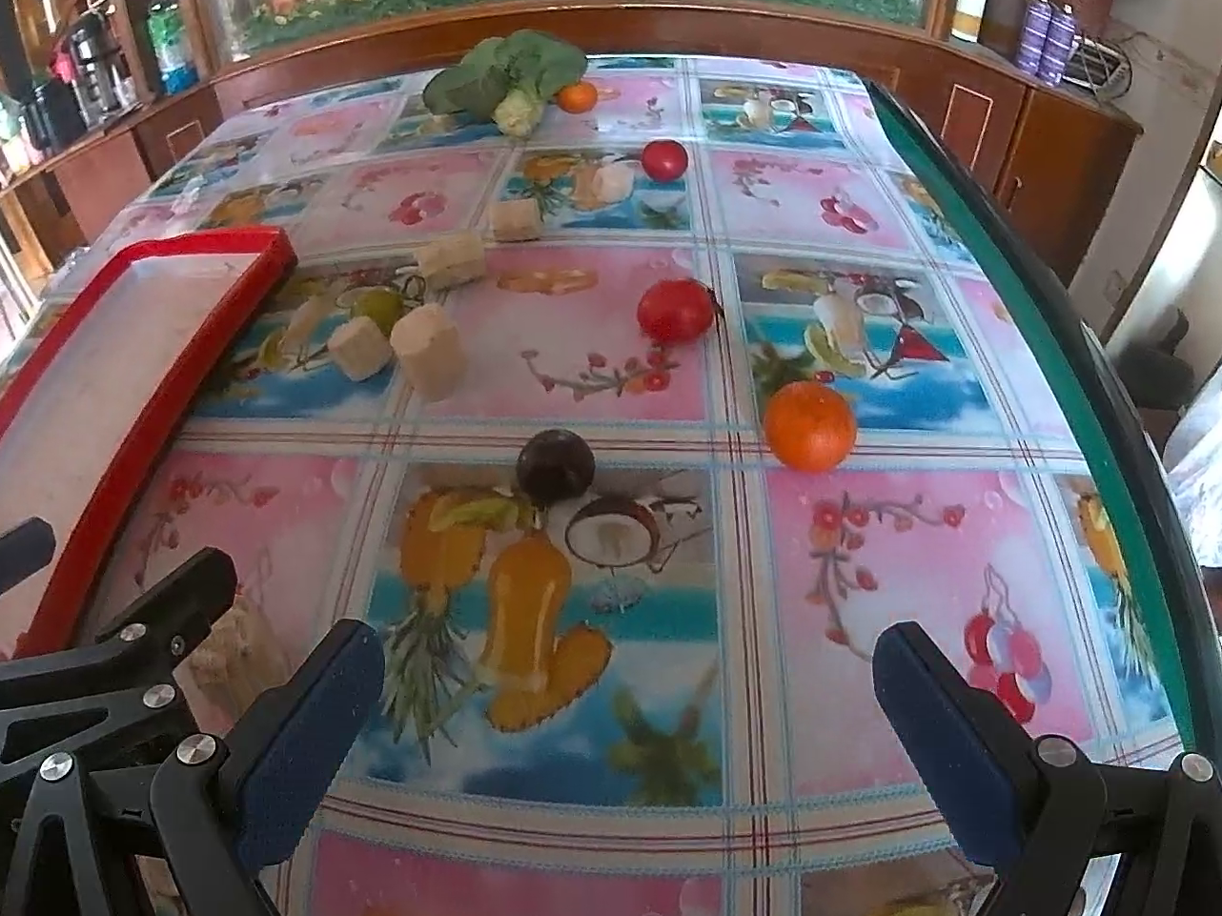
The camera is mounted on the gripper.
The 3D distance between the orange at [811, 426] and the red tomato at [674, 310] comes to 8 cm.
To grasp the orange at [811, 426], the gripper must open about 3 cm.
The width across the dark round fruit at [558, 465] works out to 3 cm.
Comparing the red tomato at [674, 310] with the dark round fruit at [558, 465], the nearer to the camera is the dark round fruit.
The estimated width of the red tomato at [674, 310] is 4 cm.
